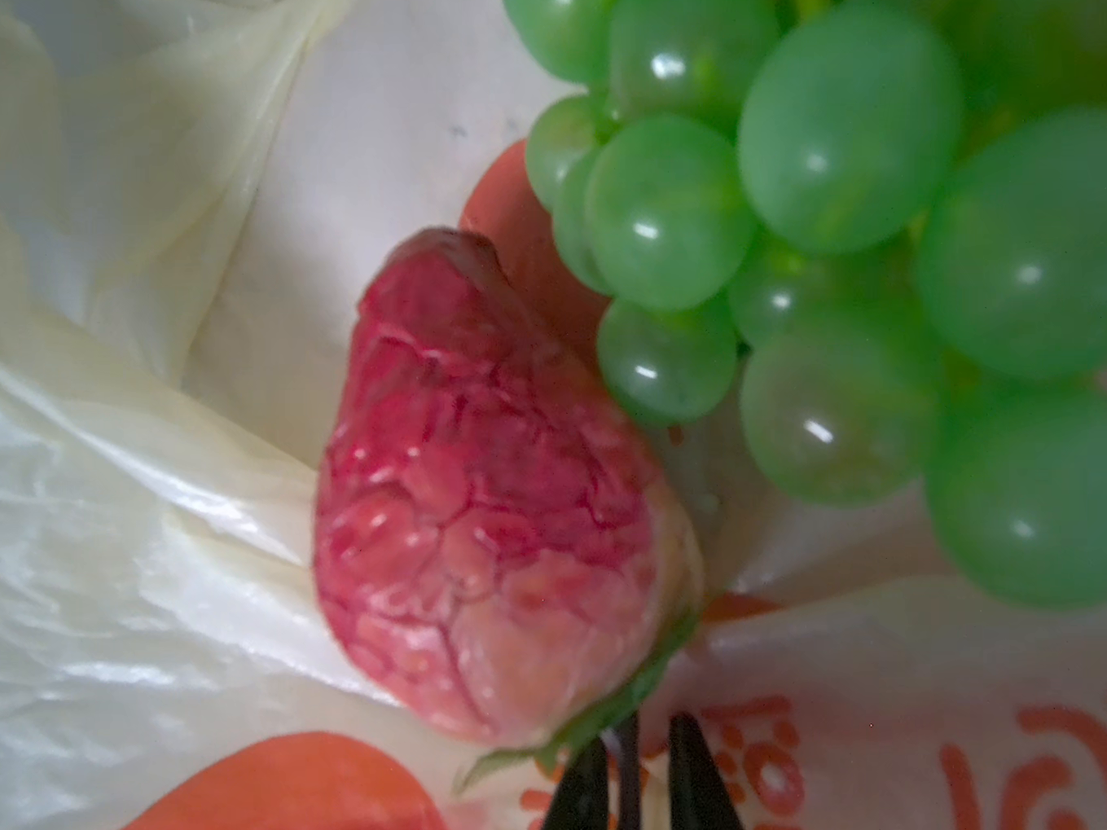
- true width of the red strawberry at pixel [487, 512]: 4 cm.
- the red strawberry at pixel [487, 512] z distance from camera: 6 cm.
